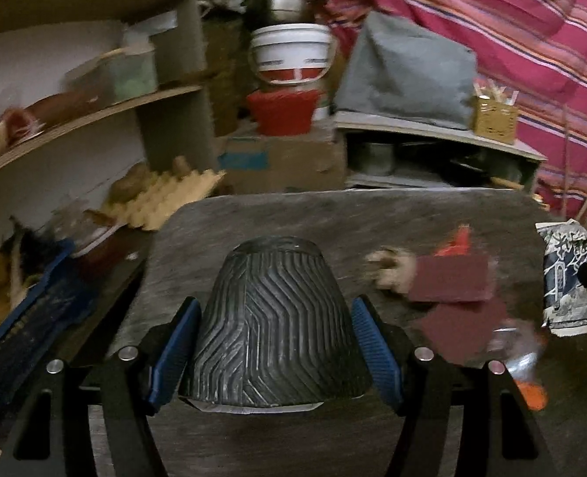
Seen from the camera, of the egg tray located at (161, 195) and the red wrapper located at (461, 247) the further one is the egg tray.
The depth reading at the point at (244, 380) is 8.1 centimeters.
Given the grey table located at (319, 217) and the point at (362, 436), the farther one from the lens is the grey table located at (319, 217).
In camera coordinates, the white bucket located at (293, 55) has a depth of 77.5 centimeters.
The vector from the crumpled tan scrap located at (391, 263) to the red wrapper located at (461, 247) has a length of 8.2 centimeters.
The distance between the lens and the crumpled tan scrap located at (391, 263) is 26.8 centimeters.
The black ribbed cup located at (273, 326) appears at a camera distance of 9.7 centimeters.
